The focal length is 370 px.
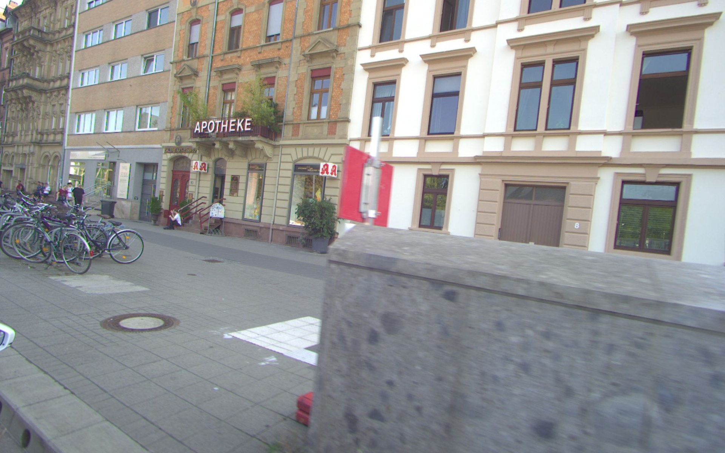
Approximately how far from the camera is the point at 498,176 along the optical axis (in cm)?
1203

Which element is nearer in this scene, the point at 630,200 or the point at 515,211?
the point at 630,200

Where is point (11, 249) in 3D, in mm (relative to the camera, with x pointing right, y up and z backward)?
(-7457, -268, -7889)

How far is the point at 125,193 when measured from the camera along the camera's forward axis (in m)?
23.9

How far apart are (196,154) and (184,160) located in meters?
1.60

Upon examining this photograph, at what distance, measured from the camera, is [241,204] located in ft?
60.5

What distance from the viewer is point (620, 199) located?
10.7 m

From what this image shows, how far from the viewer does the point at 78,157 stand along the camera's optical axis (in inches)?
1089

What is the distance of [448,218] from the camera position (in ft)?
42.8

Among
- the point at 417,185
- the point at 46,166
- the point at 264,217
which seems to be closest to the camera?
the point at 417,185

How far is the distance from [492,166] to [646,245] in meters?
4.78

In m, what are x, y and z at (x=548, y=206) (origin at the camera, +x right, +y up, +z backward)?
(5.75, 0.91, -11.60)

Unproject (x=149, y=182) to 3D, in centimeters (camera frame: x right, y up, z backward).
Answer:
(-1368, 332, -2371)

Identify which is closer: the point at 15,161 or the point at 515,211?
the point at 515,211

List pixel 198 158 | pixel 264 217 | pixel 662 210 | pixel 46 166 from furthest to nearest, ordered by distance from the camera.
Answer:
1. pixel 46 166
2. pixel 198 158
3. pixel 264 217
4. pixel 662 210

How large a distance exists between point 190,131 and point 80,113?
14.5 m

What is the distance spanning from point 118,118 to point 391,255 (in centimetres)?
3077

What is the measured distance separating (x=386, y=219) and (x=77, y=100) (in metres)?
34.8

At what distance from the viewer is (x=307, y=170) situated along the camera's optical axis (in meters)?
16.2

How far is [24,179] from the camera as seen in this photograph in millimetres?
32155

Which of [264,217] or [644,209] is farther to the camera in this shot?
[264,217]

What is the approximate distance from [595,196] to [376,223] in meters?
10.6

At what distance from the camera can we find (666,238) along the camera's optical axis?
10.2m
